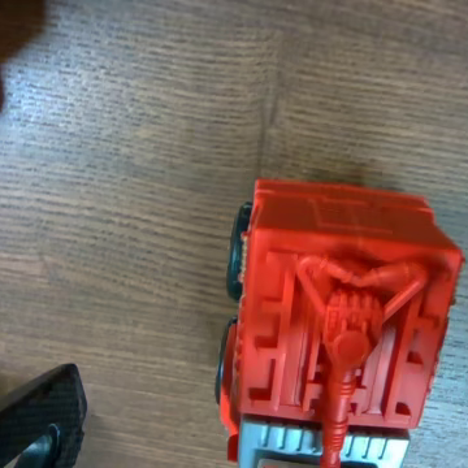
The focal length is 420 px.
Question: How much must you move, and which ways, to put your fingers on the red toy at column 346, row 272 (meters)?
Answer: right: 0.010 / up: 0.029 / forward: 0.002

